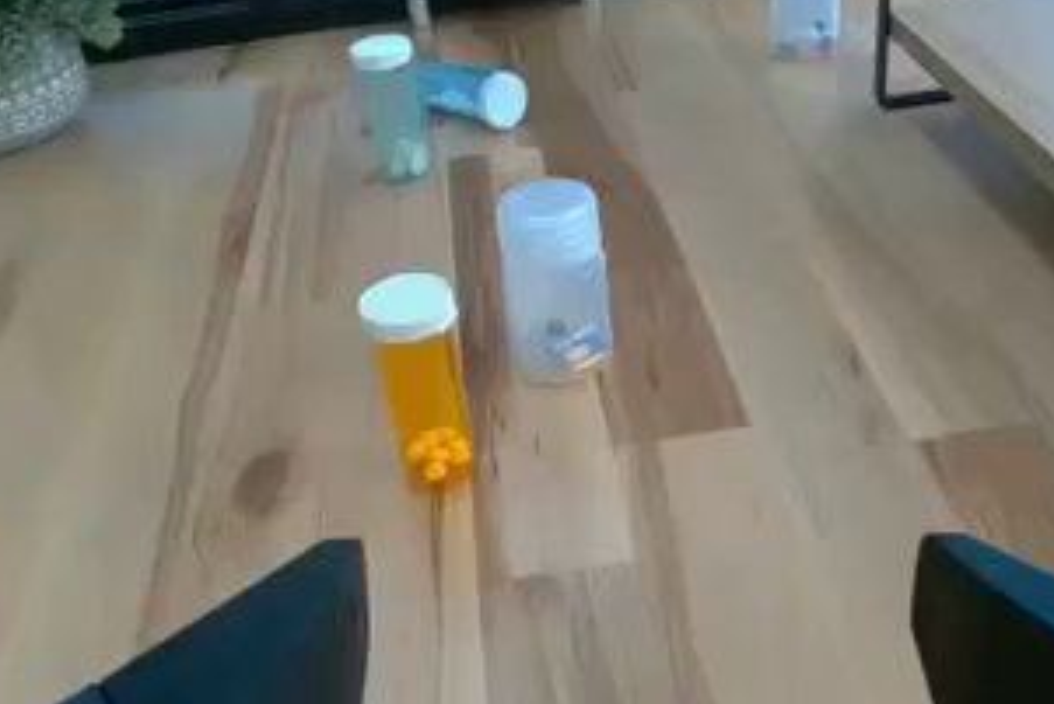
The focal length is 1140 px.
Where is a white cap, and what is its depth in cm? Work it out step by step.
Position in the image: (407, 309)
Opposite edges: (358, 308), (456, 308)
Size in pixels = 456 - 358 = 98 px
Actual size ≈ 2.7 cm
Depth = focal length · actual size / size in pixels = 1140 · 2.7 / 98 = 31.4 cm
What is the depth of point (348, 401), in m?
0.386
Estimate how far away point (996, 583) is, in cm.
9.1
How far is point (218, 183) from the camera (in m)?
0.542
